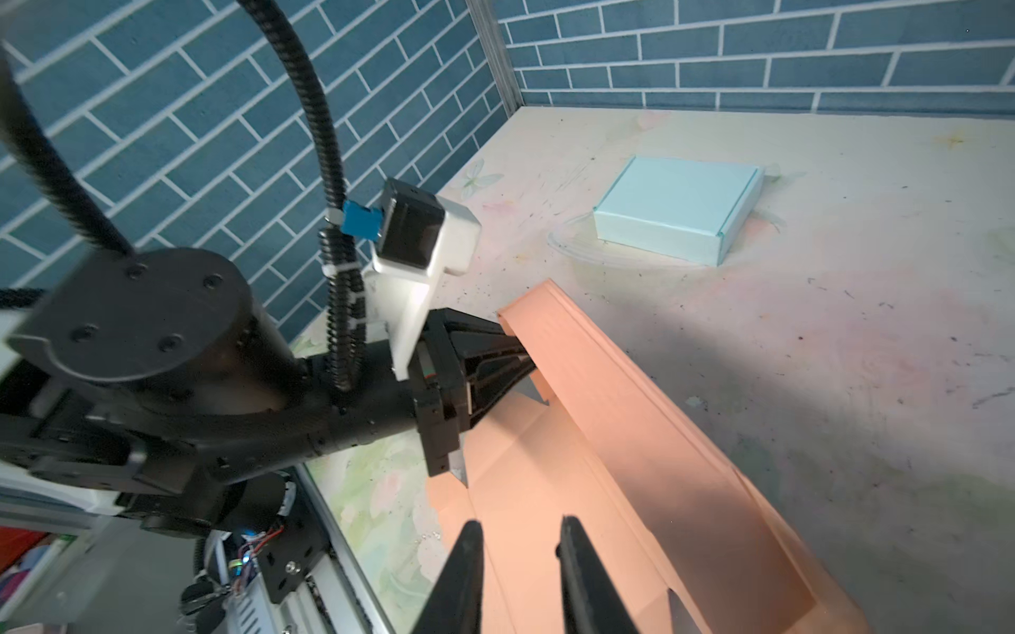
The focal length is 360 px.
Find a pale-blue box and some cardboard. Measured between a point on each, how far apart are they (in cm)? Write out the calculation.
Pale-blue box: pixel (674, 207), depth ≈ 39.5 cm
Cardboard: pixel (604, 456), depth ≈ 15.0 cm
Offset in the image plane ≈ 22.4 cm
Depth offset = 39.5 - 15.0 = 24.5 cm
Total distance = sqrt(offset in the image plane^2 + depth offset^2) = sqrt(22.4^2 + 24.5^2) = 33.2 cm
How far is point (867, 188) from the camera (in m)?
0.371
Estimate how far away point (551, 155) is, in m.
0.625
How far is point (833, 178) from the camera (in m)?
0.391
